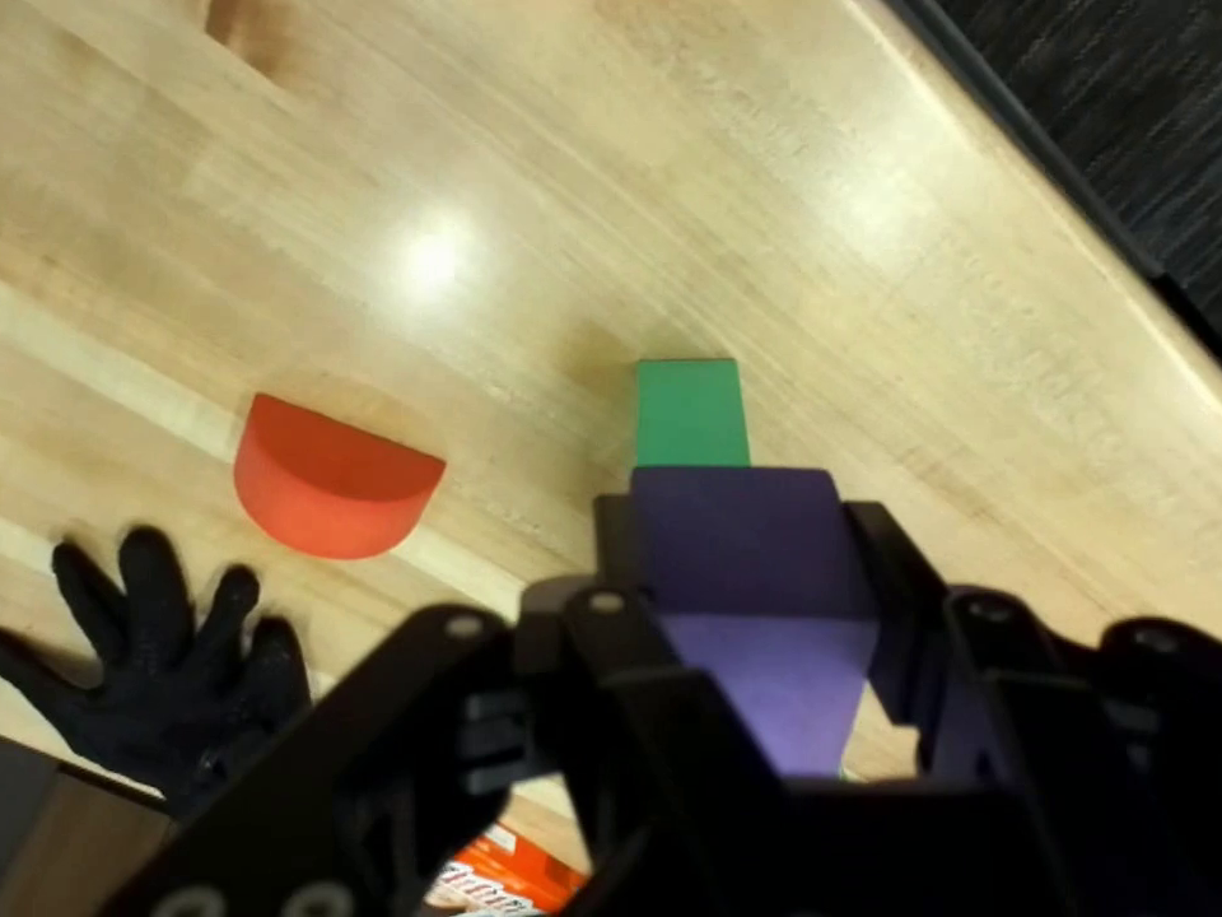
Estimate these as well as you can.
Query: If the green block at pixel x=691, y=414 drifted to the right in the image and the black glove didn't move, would the two get closer horizontally?
Result: No
Query: If a cloth were dragged sideways across the view toward the right, which would be the final one it met, the red half-round block at pixel x=336, y=483 or the green block at pixel x=691, y=414?
Result: The green block
Query: If a robot misplaced the purple block at pixel x=761, y=541 onto the black glove's location, which direction in the image fixes it, left or right?
Result: Right
Query: First claim: the purple block at pixel x=761, y=541 is closer to the camera than the black glove. Second claim: the black glove is closer to the camera than the purple block at pixel x=761, y=541. Which should be accepted, the first claim or the second claim?
Result: The first claim
Query: Reading the photo row by row from the bottom, which of the red half-round block at pixel x=336, y=483 or the black glove would you reach first?
Result: The black glove
Query: If the camera image is displayed rotated a half-turn, which side, right or left, would the red half-round block at pixel x=336, y=483 be on relative to the purple block at pixel x=761, y=541?
Result: Right
